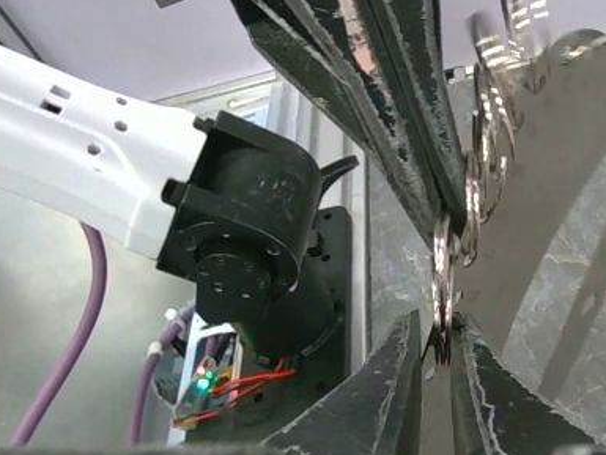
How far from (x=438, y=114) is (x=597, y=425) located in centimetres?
27.1

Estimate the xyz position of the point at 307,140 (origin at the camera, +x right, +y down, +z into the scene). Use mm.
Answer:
(7, -73, 588)

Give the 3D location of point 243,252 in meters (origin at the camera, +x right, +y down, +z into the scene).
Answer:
(-0.027, 0.012, 0.340)

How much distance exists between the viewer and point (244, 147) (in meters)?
0.36

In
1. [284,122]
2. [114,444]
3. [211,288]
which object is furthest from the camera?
[284,122]

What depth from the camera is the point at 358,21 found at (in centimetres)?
12.7

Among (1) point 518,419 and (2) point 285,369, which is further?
(2) point 285,369

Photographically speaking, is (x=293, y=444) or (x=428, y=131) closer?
(x=293, y=444)

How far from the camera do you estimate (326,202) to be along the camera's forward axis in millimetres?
528

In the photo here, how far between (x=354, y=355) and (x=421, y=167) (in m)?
0.31

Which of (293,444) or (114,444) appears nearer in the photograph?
(293,444)

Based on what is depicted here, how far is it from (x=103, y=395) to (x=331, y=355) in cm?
16.5

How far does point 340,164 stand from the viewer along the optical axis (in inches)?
18.15

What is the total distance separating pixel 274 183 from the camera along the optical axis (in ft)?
1.16

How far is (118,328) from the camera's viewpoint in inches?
20.49

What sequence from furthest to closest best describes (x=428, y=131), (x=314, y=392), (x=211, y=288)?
(x=314, y=392), (x=211, y=288), (x=428, y=131)

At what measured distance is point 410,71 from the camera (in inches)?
5.07

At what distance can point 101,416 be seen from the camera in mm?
472

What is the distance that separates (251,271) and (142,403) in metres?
0.17

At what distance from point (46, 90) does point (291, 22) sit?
22.2cm

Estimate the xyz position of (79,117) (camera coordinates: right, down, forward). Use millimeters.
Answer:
(-100, -51, 344)

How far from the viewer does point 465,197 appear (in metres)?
0.14

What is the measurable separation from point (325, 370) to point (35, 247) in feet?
1.05
